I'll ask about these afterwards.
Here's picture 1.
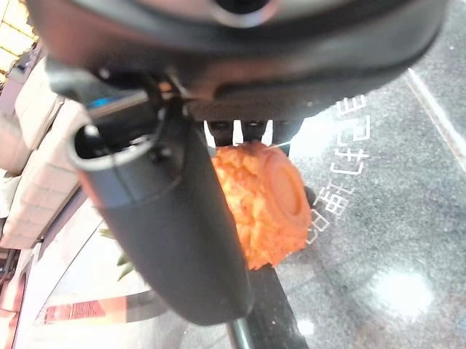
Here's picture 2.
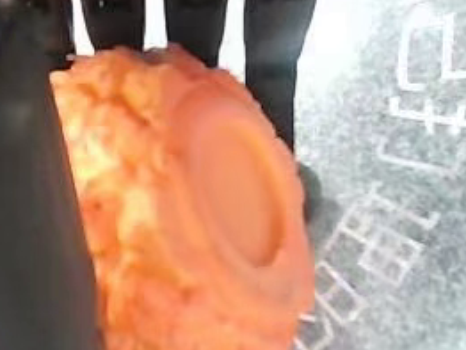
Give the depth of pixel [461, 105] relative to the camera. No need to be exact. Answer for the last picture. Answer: 169 millimetres
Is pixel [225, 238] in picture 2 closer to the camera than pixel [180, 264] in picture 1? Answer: no
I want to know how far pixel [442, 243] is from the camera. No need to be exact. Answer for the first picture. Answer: 114 millimetres
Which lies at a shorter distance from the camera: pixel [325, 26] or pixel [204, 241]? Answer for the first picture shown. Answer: pixel [325, 26]
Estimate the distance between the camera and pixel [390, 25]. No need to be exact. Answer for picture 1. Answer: 39 millimetres
